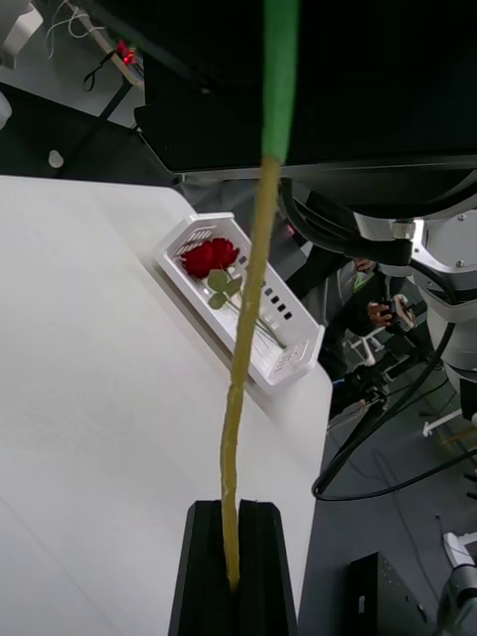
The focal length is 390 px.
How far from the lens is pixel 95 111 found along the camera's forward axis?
291.0cm

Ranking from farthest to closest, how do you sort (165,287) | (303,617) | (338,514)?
(338,514) → (303,617) → (165,287)

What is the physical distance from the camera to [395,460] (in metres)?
3.49

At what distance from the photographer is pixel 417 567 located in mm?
2590

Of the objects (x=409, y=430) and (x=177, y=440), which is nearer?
(x=177, y=440)

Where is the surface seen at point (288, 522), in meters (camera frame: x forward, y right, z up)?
(0.591, 0.080, -0.312)

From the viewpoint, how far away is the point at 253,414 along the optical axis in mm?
704

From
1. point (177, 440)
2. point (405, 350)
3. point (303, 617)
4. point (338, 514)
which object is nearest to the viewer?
point (177, 440)

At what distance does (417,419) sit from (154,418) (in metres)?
5.28

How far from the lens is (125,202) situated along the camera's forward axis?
0.83 meters

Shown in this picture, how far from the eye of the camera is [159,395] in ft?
1.80

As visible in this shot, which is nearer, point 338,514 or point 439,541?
point 338,514

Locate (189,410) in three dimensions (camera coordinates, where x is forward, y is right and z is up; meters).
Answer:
(0.575, -0.069, -0.137)

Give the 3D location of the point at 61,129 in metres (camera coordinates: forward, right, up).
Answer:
(2.489, -1.130, 1.219)

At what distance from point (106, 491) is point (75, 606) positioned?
0.10 metres

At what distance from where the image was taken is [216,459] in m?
0.55

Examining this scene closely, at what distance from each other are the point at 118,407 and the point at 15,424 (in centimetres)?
12.7

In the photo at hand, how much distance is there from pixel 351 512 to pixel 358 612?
0.69 m

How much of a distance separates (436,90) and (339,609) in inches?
86.65

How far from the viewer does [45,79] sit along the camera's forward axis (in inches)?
96.33

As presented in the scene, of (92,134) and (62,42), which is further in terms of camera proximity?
(62,42)

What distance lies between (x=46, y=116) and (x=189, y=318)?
2394mm

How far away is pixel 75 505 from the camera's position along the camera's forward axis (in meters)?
0.37
